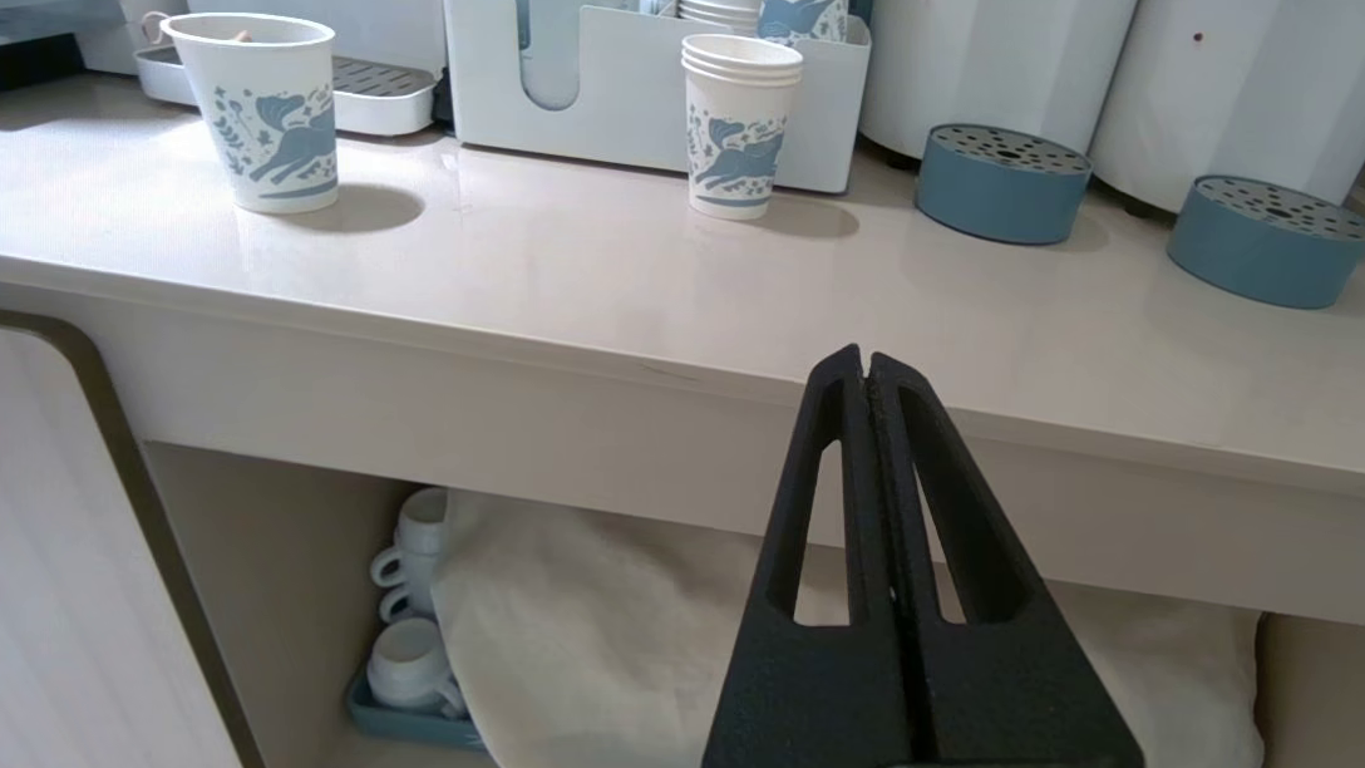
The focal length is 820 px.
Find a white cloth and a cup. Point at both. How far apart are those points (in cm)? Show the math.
White cloth: pixel (590, 599), depth ≈ 67.8 cm
Cup: pixel (261, 72), depth ≈ 39.8 cm
Difference across the image ≈ 33.3 cm
Depth difference = 67.8 − 39.8 = 28.0 cm
Straight-line distance = √(difference across the image² + depth difference²) = √(33.3² + 28.0²) = 43.5 cm
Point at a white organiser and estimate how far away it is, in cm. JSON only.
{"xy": [619, 128], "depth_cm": 56.5}
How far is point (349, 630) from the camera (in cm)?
70.8
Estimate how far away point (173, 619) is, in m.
0.502
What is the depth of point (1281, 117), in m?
0.583
